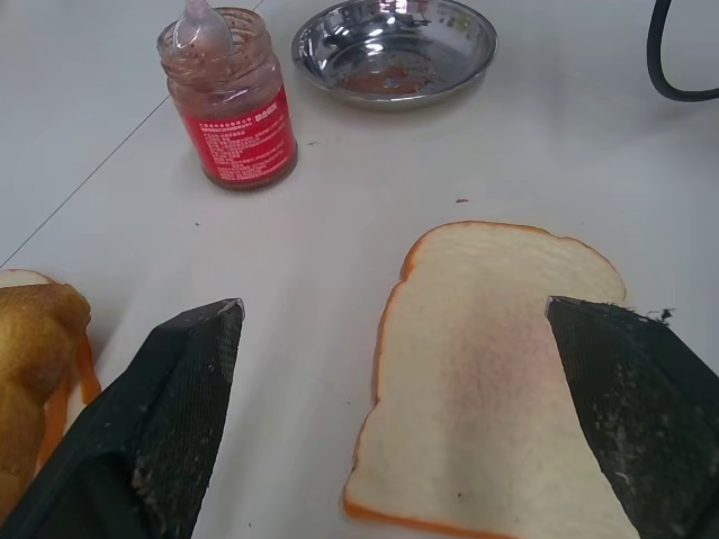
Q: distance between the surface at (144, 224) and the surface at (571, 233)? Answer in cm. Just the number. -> 22.6
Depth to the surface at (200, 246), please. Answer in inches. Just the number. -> 9.1
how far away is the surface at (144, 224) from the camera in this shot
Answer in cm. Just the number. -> 24.4
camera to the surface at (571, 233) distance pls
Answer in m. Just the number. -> 0.219
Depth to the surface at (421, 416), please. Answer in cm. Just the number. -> 16.1
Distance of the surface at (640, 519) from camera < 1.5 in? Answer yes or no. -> No.
